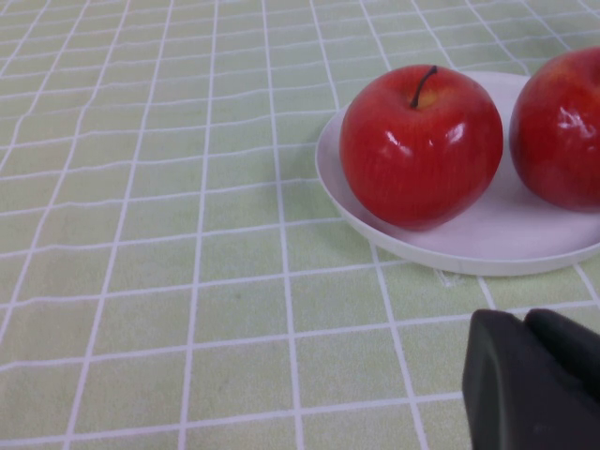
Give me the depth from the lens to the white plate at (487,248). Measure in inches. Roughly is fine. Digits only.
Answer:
12
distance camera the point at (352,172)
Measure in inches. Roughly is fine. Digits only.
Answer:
11
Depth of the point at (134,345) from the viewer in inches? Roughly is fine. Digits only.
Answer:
11
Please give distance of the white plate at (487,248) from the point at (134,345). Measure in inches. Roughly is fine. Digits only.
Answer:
7
